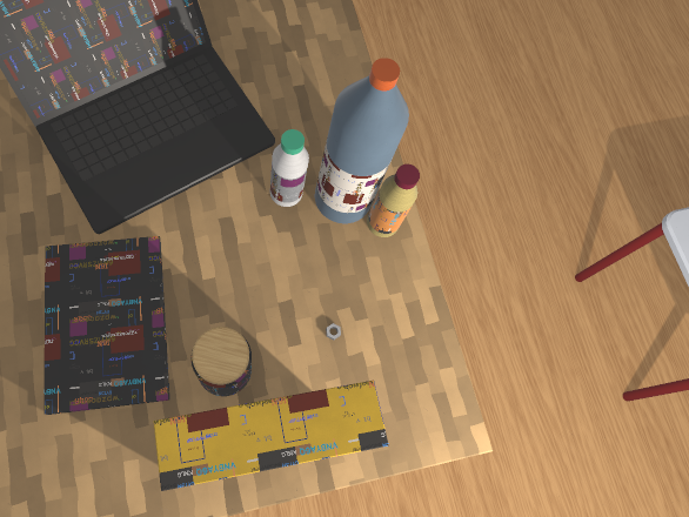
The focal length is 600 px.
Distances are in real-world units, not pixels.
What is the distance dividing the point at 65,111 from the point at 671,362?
1.85 m

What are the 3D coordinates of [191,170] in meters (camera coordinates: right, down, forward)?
(-0.230, -0.131, 0.892)

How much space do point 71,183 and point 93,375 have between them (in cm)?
28.5

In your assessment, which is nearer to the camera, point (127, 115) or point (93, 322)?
point (93, 322)

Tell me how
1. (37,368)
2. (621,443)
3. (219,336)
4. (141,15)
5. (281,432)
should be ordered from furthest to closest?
1. (621,443)
2. (141,15)
3. (37,368)
4. (219,336)
5. (281,432)

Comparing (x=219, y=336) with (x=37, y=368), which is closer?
(x=219, y=336)

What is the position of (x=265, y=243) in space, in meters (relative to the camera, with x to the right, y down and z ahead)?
(-0.117, -0.022, 0.883)

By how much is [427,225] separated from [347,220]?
110.3cm

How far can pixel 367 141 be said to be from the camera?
2.271 ft

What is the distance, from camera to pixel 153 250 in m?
0.84

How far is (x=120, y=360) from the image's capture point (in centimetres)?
78.7

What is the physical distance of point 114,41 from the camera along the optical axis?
880mm

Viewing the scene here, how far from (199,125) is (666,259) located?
171.3cm

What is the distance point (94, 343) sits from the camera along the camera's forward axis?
78.9cm

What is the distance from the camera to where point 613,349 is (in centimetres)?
192.0

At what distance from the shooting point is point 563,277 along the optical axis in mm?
1978

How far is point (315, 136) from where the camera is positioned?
95.5 cm
